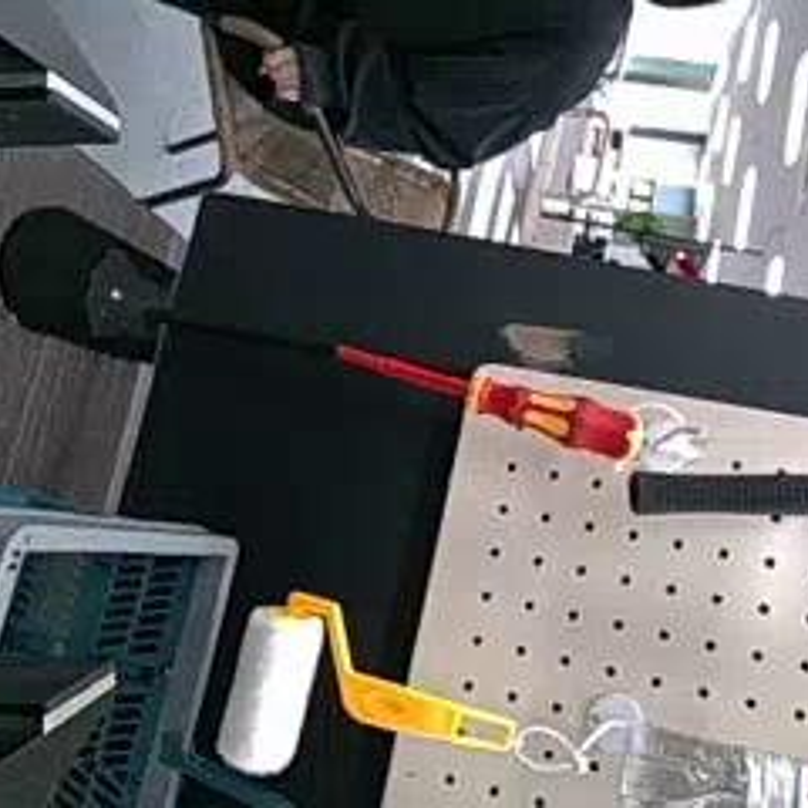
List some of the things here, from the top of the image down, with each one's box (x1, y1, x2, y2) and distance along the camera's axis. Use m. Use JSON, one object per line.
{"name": "red screwdriver", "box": [337, 347, 643, 461], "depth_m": 0.389}
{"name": "white paint roller", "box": [215, 606, 323, 778], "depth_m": 0.386}

